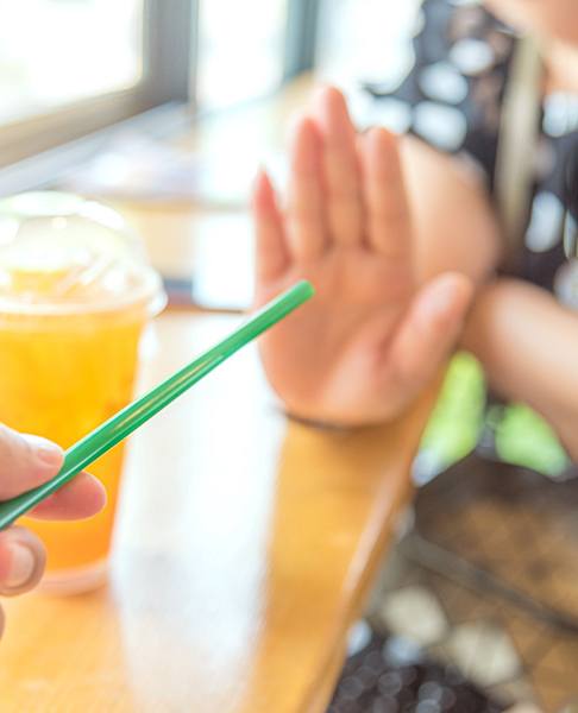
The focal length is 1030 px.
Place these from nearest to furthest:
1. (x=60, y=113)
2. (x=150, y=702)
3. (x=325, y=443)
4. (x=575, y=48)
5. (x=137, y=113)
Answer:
1. (x=150, y=702)
2. (x=325, y=443)
3. (x=575, y=48)
4. (x=60, y=113)
5. (x=137, y=113)

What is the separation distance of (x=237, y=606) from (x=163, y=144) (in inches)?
60.0

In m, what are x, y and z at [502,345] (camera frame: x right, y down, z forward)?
(0.21, -0.01, 1.03)

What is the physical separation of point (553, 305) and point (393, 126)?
326mm

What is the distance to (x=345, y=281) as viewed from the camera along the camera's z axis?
82 centimetres

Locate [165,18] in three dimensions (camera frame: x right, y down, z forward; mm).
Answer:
(-310, -852, 2605)

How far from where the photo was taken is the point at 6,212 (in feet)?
1.95

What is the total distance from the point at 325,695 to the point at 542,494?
0.56m

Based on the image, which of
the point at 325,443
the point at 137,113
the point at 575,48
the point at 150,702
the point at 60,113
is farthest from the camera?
the point at 137,113

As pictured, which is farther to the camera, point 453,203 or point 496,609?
point 453,203

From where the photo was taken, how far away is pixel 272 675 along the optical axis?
1.59 feet

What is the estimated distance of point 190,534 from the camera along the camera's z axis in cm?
61

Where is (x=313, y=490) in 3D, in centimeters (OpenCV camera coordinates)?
(2, 9, 68)

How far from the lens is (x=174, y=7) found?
261cm

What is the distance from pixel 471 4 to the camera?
4.16 feet

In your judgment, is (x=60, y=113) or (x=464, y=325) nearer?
(x=464, y=325)

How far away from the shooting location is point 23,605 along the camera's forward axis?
0.52 metres

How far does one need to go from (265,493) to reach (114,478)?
0.43 feet

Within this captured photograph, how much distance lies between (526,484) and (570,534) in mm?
76

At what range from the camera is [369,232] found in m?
0.82

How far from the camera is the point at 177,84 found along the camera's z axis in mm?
2600

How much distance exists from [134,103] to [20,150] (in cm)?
67

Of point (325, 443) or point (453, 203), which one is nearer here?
point (325, 443)
